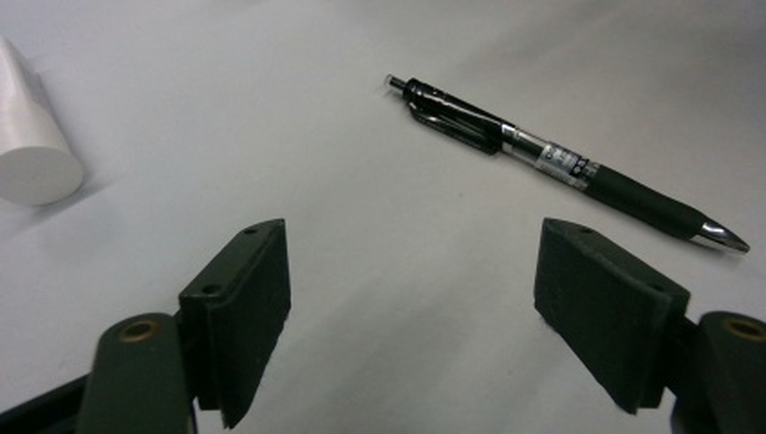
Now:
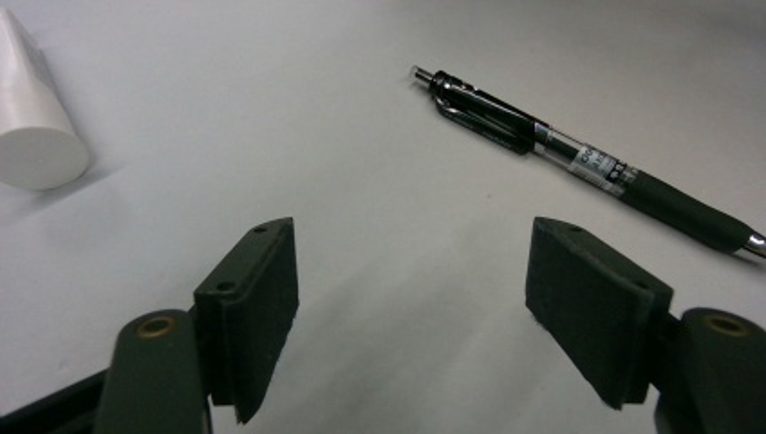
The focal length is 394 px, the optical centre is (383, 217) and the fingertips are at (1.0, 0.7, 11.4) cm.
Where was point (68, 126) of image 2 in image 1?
[63, 144]
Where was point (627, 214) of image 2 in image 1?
[591, 206]
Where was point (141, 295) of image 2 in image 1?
[133, 301]
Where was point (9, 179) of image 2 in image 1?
[10, 196]
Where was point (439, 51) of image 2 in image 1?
[413, 57]
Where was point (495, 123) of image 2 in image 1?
[466, 126]
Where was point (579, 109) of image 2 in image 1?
[546, 109]
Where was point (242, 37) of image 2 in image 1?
[228, 53]
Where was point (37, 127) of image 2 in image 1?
[34, 146]
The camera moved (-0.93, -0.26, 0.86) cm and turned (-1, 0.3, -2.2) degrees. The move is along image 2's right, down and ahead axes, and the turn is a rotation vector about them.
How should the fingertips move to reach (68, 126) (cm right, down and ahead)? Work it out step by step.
Match in image 1: (63, 144)
Lens distortion: small
With the camera's turn undone = (63, 144) rotated by (1, -0.3, 2.2) degrees = (62, 124)
Shift in x = 62 − 68 = -6 px, too small to triangulate
Depth by eye ≈ 13.7 cm
Right of the camera ≈ -11.1 cm
Down from the camera ≈ -3.2 cm
From the fingertips = (right, down, depth) − fingertips = (-11.1, -3.2, 13.7) − (1.0, 0.7, 11.4) = (-12.1, -3.9, 2.3) cm
Is that point where the fingertips would close? no
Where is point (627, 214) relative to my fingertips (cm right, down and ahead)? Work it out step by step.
Match in image 1: (591, 206)
Lens distortion: small
With the camera's turn undone = (591, 206) rotated by (1, -0.3, 2.2) degrees = (589, 207)
Shift in x = 589 − 627 = -38 px
Pixels from centre = 589 − 383 = 206 px
Depth = (focal length × move right − pixels from centre × move ahead) ÷ shift = (394 × (-0.93) − 206 × 0.86) ÷ (-38) = (-366.42 − 177.16) ÷ (-38) = -543.58 ÷ (-38) = 14.3 cm
Right of the camera = (x − centre x) × depth ÷ focal length = (627 − 383) × 14.3 ÷ 394 = 8.9 cm
Down from the camera = (y − centre y) × depth ÷ focal length = (214 − 217) × 14.3 ÷ 394 = -0.1 cm
From the fingertips = (right, down, depth) − fingertips = (8.9, -0.1, 14.3) − (1.0, 0.7, 11.4) = (7.9, -0.8, 2.9) cm
Is that point where the fingertips would close? no
